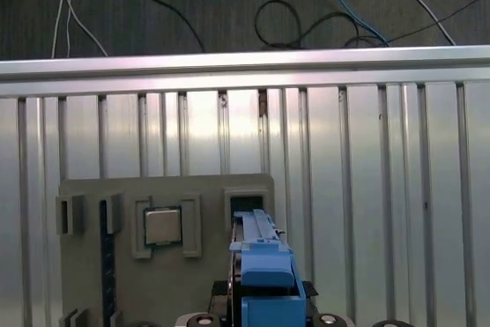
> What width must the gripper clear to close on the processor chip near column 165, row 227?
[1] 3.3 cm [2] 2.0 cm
1
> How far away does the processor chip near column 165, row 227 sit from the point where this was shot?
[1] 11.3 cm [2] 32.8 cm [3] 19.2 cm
2
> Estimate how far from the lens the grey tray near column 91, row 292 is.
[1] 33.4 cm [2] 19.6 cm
1
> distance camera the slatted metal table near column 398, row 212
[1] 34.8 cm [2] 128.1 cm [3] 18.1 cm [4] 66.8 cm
1
